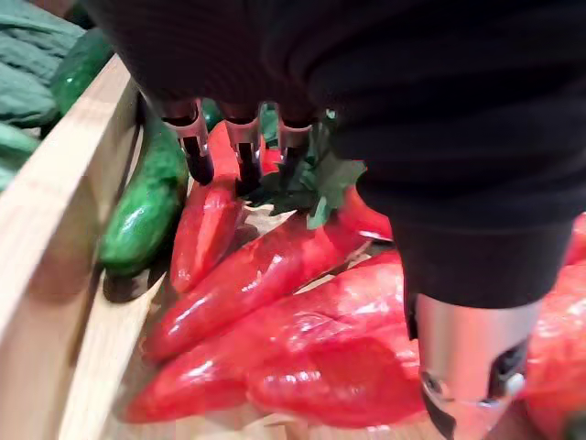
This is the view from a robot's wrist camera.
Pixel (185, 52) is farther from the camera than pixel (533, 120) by 0.031 m.
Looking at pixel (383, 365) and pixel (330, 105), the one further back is pixel (383, 365).
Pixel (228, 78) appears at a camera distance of 0.068 m.
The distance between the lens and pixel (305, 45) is 0.044 m.
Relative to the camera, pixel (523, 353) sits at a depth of 0.054 m.
